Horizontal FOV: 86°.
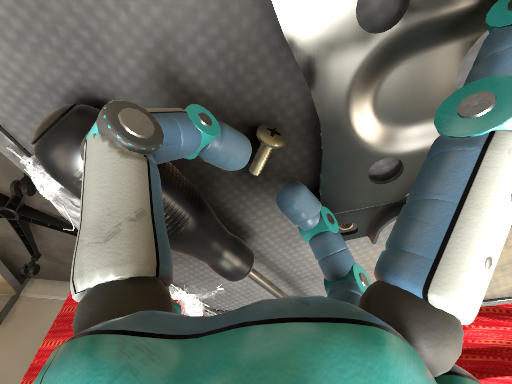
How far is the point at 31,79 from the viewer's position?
10.6 cm

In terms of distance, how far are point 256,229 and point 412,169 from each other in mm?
88

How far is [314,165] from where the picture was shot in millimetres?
132

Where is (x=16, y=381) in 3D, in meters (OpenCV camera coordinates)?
(-1.064, 0.842, 1.216)

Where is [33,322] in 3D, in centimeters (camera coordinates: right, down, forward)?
(-113.0, 66.3, 139.1)

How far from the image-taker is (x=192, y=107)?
0.089m

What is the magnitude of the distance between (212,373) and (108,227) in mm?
32

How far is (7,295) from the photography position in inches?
57.51

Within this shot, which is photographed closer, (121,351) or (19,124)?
(121,351)

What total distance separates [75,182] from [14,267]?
6.143 ft

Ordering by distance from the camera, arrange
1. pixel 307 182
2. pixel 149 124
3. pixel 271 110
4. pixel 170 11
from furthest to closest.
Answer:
pixel 307 182 → pixel 271 110 → pixel 170 11 → pixel 149 124

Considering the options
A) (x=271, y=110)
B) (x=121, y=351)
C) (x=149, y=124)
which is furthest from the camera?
(x=271, y=110)

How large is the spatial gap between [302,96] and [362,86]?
0.022 m

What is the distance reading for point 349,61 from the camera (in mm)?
93

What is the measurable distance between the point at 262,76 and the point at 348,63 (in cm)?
3.1

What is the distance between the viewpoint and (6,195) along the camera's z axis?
1.088 m

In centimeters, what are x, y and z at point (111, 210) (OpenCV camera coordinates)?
(-2.7, 0.3, 5.1)

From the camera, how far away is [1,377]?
121.7 centimetres

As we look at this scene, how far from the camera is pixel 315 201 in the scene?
0.120 m

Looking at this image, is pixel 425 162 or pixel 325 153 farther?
pixel 325 153

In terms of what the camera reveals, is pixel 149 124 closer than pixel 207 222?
Yes

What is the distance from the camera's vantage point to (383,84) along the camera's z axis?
0.101 metres
